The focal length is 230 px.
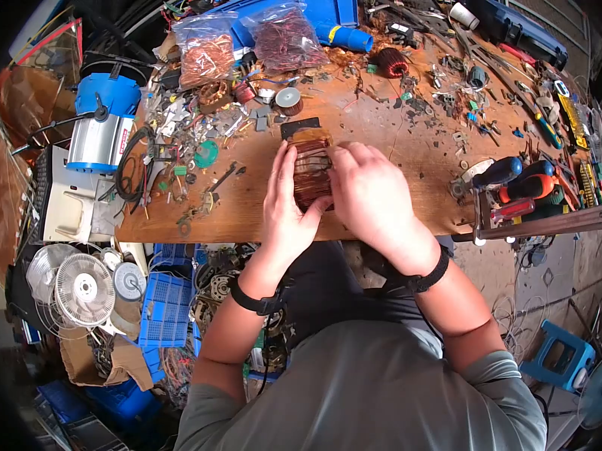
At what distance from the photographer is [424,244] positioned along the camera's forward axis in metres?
0.222

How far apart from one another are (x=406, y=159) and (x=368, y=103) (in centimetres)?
14.9

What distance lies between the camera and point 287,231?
0.303 m

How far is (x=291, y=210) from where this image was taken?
0.297m

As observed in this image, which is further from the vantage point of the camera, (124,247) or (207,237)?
(124,247)

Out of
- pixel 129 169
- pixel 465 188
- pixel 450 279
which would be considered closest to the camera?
pixel 450 279

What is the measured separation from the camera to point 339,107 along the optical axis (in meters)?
0.438

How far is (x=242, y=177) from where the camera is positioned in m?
0.478

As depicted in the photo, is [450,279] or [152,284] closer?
[450,279]

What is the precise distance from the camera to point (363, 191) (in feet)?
0.718

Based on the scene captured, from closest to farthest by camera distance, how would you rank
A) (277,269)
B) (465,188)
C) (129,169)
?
(277,269) < (465,188) < (129,169)

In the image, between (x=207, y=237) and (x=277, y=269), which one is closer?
(x=277, y=269)

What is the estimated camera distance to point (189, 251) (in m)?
1.181

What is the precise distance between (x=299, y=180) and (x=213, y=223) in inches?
10.13

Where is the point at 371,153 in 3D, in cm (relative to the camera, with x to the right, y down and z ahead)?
(7.8, -8.0, 23.9)

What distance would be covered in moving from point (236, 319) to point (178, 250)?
3.237 feet

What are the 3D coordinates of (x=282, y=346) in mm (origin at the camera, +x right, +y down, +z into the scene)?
(-68, 419, 719)

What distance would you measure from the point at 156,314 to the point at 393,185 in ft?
3.895

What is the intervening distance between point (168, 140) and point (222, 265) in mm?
470

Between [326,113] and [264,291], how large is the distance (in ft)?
1.204

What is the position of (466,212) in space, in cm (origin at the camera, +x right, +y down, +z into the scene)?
(31.8, -2.6, 36.5)

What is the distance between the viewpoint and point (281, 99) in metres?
0.422

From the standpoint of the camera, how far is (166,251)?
1.021 metres
